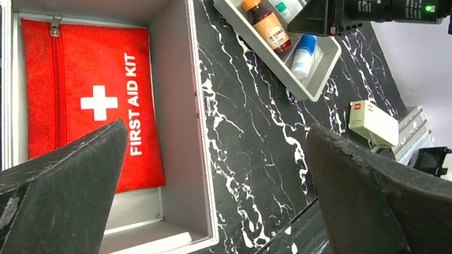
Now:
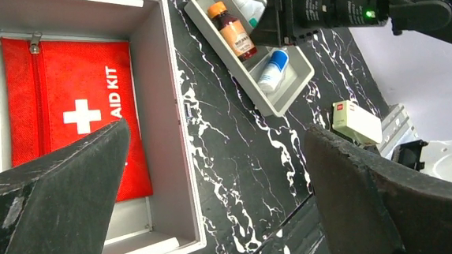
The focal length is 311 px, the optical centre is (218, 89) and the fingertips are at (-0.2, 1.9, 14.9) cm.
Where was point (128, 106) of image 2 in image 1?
[145, 94]
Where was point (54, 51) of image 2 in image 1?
[74, 35]
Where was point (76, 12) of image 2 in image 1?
out of view
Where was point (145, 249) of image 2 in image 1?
[155, 243]
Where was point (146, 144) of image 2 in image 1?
[161, 134]
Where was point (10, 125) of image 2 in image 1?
[28, 107]
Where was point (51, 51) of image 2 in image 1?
[71, 35]
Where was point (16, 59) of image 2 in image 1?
[36, 41]
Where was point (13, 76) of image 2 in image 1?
[33, 58]
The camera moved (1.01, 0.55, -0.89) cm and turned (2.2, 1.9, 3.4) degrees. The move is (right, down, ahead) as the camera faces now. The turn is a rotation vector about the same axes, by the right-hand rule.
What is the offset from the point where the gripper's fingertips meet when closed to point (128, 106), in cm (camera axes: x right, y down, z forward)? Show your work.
Same point in image 1: (145, 94)
Lens distortion: small
With the camera's turn undone = (145, 94) rotated by (-2.2, -1.9, -3.4) degrees = (135, 111)
Disparity in x = 135 − 128 = 7 px, too small to triangulate
Estimated depth ≈ 35.9 cm
Right of the camera = (x − centre x) × depth ÷ focal length = (128 − 218) × 35.9 ÷ 311 = -10.4 cm
Down from the camera = (y − centre y) × depth ÷ focal length = (106 − 89) × 35.9 ÷ 311 = 2.0 cm
Offset = (right, down, depth) − fingertips = (-10.4, 2.0, 35.9) − (-0.2, 1.9, 14.9) = (-10.2, 0.1, 21.0) cm
Would the fingertips close on that exact spot? no
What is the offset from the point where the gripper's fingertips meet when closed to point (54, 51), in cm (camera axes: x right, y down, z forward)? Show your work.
Same point in image 1: (74, 35)
Lens distortion: small
With the camera's turn undone = (74, 35) rotated by (-2.2, -1.9, -3.4) degrees = (59, 55)
Disparity in x = 59 − 54 = 5 px, too small to triangulate
Estimated depth ≈ 33.1 cm
Right of the camera ≈ -17.6 cm
Down from the camera ≈ -4.1 cm
Offset = (right, down, depth) − fingertips = (-17.6, -4.1, 33.1) − (-0.2, 1.9, 14.9) = (-17.4, -6.0, 18.2) cm
Would the fingertips close on that exact spot? no
